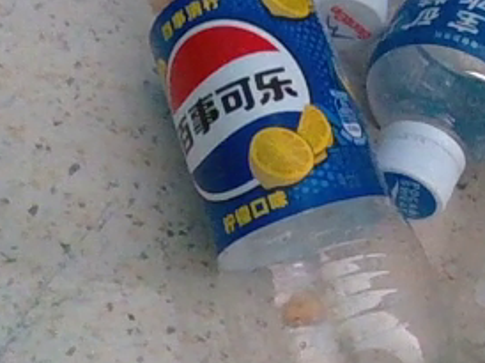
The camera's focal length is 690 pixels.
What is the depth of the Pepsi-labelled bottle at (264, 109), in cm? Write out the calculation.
Actual size: about 5.1 cm
Edge pixels: (179, 138), (342, 83)
Size in pixels = sqrt((342 - 179)^2 + (138 - 83)^2) = 172 px
Depth = focal length * actual size / size in pixels = 690 * 5.1 / 172 = 20.5 cm
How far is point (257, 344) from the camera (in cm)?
19.5
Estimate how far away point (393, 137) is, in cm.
23.0
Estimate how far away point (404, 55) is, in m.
0.237
